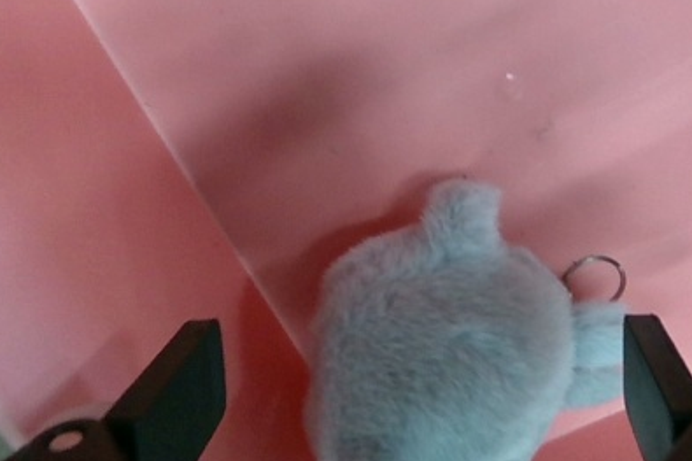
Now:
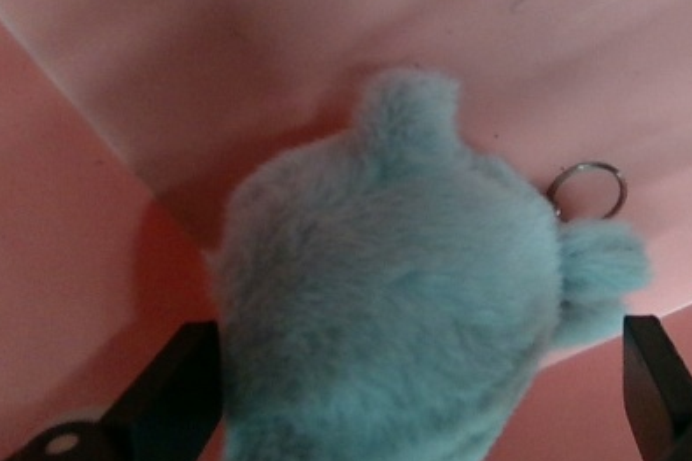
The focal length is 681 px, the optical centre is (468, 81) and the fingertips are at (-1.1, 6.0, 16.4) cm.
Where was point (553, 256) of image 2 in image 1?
[569, 327]
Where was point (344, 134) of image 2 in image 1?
[415, 226]
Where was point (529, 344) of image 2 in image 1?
[551, 393]
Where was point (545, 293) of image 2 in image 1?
[563, 355]
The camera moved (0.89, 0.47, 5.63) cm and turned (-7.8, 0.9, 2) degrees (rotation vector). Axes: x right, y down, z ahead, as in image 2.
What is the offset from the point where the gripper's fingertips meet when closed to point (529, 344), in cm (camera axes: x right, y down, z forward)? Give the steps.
In image 1: (551, 393)
Lens distortion: small
Corrected for the turn = (551, 393) rotated by (7.8, -0.9, -2) degrees = (545, 284)
Disparity in y = 284 - 344 = -60 px
Pixels from centre = 284 - 81 = 203 px
Depth = (focal length * move down - pixels from centre * move ahead) / disparity = (681 * 0.47 - 203 * 5.63) / (-60) = (320.07 - 1142.89) / (-60) = -822.82 / (-60) = 13.7 cm
Right of the camera = (x - centre x) * depth / focal length = (529 - 468) * 13.7 / 681 = 1.2 cm
Down from the camera = (y - centre y) * depth / focal length = (344 - 81) * 13.7 / 681 = 5.3 cm
Offset = (right, down, depth) - fingertips = (1.2, 5.3, 13.7) - (-1.1, 6.0, 16.4) = (2.3, -0.7, -2.7) cm
Between the fingers? maybe
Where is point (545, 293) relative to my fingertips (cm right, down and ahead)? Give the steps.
In image 1: (563, 355)
Lens distortion: small
Corrected for the turn = (563, 355) rotated by (7.8, -0.9, -2) degrees = (556, 249)
Disparity in y = 249 - 293 = -44 px
Pixels from centre = 249 - 81 = 168 px
Depth = (focal length * move down - pixels from centre * move ahead) / disparity = (681 * 0.47 - 168 * 5.63) / (-44) = (320.07 - 945.84) / (-44) = -625.77 / (-44) = 14.2 cm
Right of the camera = (x - centre x) * depth / focal length = (545 - 468) * 14.2 / 681 = 1.6 cm
Down from the camera = (y - centre y) * depth / focal length = (293 - 81) * 14.2 / 681 = 4.4 cm
Offset = (right, down, depth) - fingertips = (1.6, 4.4, 14.2) - (-1.1, 6.0, 16.4) = (2.7, -1.6, -2.2) cm
Between the fingers? maybe
